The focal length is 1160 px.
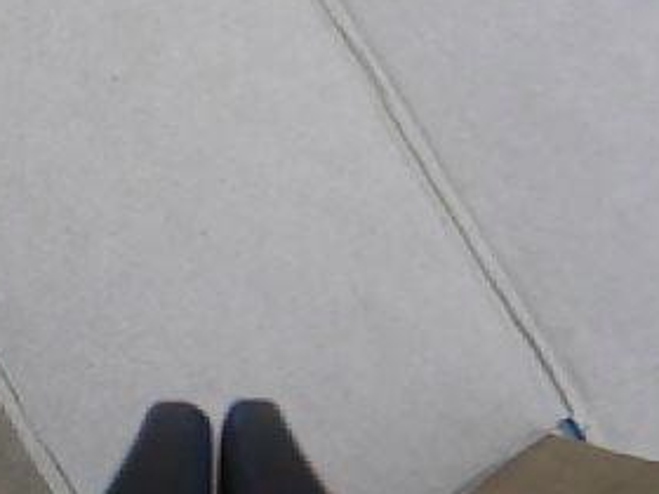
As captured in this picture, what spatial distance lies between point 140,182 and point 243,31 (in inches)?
1.51

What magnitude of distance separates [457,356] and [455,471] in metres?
0.024

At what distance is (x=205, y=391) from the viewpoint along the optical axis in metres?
0.239

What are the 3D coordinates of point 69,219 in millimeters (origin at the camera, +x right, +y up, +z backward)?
(-52, 5, -230)

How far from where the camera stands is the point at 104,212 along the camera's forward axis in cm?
23.2

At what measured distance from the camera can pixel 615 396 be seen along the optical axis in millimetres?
258

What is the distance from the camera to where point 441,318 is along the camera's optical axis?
0.820ft

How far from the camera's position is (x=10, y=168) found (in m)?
0.227

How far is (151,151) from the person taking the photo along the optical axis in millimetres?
235

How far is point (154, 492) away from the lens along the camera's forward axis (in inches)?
3.83

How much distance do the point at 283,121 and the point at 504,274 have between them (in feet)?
0.187

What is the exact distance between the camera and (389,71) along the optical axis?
247mm

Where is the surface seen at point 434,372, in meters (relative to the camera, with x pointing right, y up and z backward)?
(0.022, -0.026, -0.250)

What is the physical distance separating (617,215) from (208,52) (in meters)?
0.093

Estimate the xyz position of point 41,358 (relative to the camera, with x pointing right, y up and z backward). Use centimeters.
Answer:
(-5.7, -2.2, -22.9)

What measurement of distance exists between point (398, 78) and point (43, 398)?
0.099m

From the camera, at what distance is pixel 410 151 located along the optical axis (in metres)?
0.248
